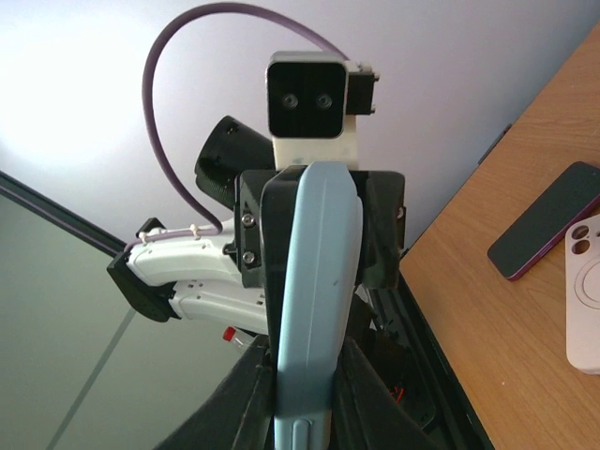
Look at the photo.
1. up or down, end-effector frame, gripper line to the case seen at (x=314, y=282), how far
Answer in m. Just the number. Count up as positive.
0.028
2. How far off is the case seen at (x=314, y=282) from whoever took this picture? Answer in m. Just the number.
0.075
